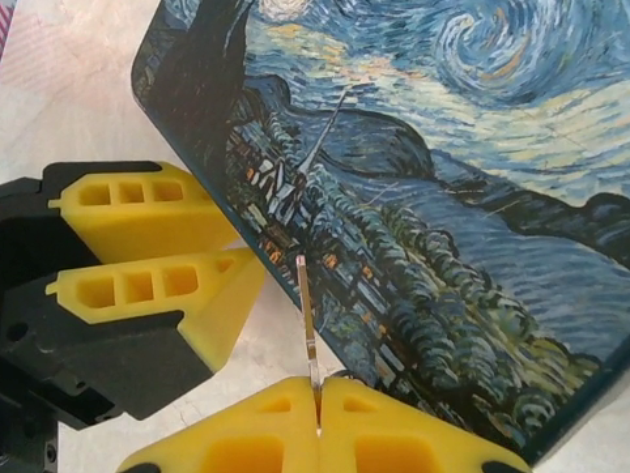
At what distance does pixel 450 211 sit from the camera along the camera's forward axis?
9.7 cm

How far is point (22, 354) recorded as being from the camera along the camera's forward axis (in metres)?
0.135

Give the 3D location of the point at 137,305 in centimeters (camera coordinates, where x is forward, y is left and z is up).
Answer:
(14.2, 4.9, -1.9)

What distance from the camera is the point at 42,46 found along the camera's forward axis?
1.482 feet

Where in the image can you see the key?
[307, 310]

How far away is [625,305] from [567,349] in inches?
0.44

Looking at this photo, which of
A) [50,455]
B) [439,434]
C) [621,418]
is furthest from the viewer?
[50,455]

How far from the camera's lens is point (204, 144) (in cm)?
15.0

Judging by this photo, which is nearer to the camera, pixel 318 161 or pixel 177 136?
pixel 318 161

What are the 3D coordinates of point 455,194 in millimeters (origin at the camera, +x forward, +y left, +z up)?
(96, -26, 8)

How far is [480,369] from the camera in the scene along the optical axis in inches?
3.58

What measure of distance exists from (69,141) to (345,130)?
1.108 feet

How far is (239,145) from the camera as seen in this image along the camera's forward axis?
0.139m

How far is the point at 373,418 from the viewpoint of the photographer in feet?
0.252

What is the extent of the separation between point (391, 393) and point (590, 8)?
7.8cm

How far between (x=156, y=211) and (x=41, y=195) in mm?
37

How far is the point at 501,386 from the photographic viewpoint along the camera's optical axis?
0.089m

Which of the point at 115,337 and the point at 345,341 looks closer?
the point at 345,341
